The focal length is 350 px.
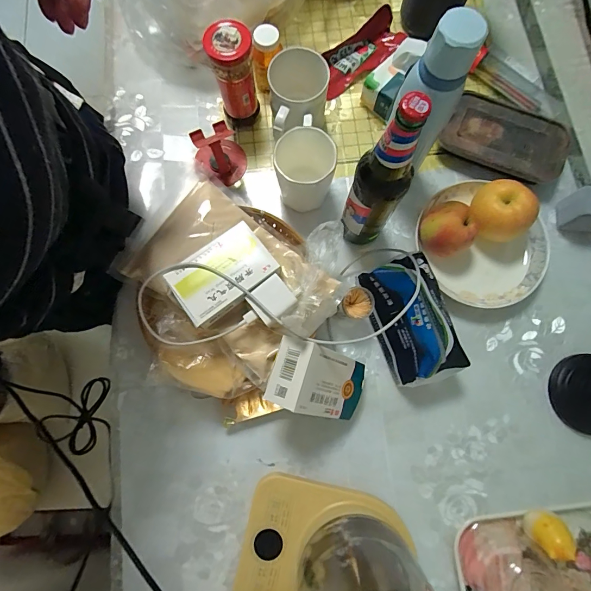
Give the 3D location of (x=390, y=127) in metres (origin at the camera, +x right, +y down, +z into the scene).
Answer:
(0.089, -0.156, 0.325)

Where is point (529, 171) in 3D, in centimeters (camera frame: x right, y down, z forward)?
(37.0, -19.5, 55.4)

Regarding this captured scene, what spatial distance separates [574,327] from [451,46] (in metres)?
0.444

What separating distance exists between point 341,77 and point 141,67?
14.37 inches

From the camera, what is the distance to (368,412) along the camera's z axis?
0.516 meters

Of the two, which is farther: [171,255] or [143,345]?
[143,345]

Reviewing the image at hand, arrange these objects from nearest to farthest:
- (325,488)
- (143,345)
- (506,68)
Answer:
(325,488) → (143,345) → (506,68)

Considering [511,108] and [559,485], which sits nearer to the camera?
[559,485]

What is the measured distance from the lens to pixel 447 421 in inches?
20.18

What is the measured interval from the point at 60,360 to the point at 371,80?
880 millimetres

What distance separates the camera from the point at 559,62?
0.632m

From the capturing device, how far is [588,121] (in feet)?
1.941

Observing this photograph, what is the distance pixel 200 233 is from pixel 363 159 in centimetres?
23.6

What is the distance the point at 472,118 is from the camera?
57.4 cm

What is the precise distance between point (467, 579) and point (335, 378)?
1.043 ft

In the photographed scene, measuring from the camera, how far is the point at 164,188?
22.60 inches

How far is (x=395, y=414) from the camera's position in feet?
1.688

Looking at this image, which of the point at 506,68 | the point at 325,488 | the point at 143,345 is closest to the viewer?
the point at 325,488

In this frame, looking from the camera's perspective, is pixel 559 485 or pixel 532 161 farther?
pixel 532 161

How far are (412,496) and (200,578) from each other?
30.6cm

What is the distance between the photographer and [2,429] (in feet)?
2.437

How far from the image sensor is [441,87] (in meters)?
0.386

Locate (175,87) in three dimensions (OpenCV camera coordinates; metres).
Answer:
(-0.210, -0.366, 0.615)
